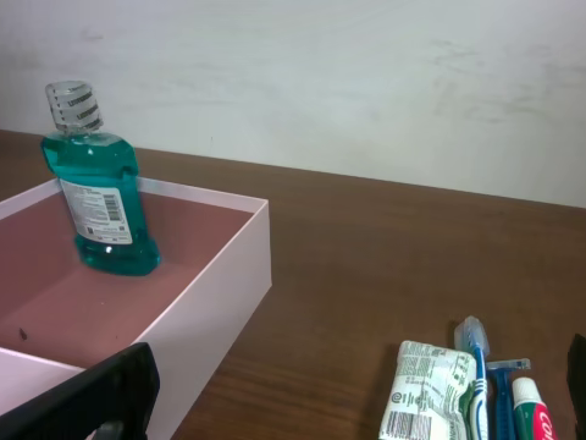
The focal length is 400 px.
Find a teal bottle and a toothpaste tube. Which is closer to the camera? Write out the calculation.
Teal bottle: at (88, 154), depth: about 31.1 cm
Toothpaste tube: at (534, 417), depth: about 25.2 cm
Compare the depths: 25.2 < 31.1
Closer: toothpaste tube
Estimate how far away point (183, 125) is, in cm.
64.7
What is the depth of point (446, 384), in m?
0.257
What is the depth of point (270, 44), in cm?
56.5
